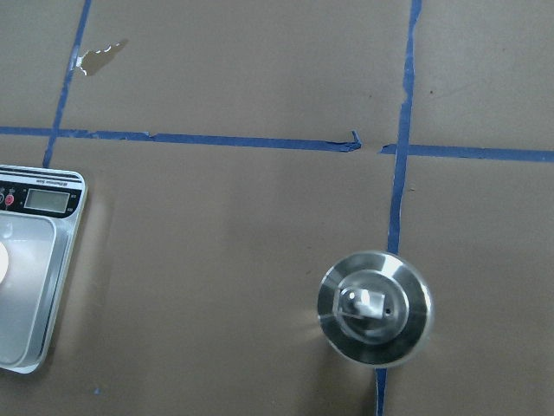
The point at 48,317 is 1.7 cm above the tabletop.
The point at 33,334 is 3.3 cm above the tabletop.
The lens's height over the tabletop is 36.1 cm.
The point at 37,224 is 3.4 cm above the tabletop.
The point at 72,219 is 2.1 cm above the tabletop.
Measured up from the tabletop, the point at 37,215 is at 1.9 cm.
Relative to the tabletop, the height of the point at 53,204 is 2.0 cm.
